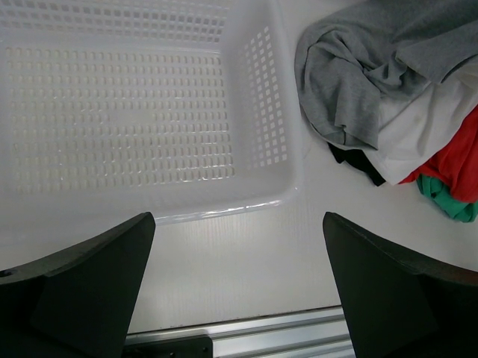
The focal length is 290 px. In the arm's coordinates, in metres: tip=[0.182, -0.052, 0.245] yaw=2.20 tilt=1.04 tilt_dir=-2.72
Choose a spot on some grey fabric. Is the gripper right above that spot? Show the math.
Grey fabric: at (377, 48)
Where the gripper would land: (192, 218)
Error right in the image ≈ 0.299 m
Error up in the image ≈ 0.268 m
Image right, in the arm's axes = (cos(yaw), sin(yaw)) = (cos(2.20), sin(2.20)) = (-0.589, 0.808)
Image up, in the arm's axes = (-sin(yaw), cos(yaw)) = (-0.808, -0.589)
Move = error right × image right + error up × image up = 0.299 × (-0.589, 0.808) + 0.268 × (-0.808, -0.589) = (-0.393, 0.084) m
New position = tip + move = (0.182, -0.052) + (-0.393, 0.084) = (-0.211, 0.032) m
Length of the move = √((-0.393)² + 0.084²) = 0.402 m
Lined up (within 0.02 m)? 0.402 ≥ 0.02, so no
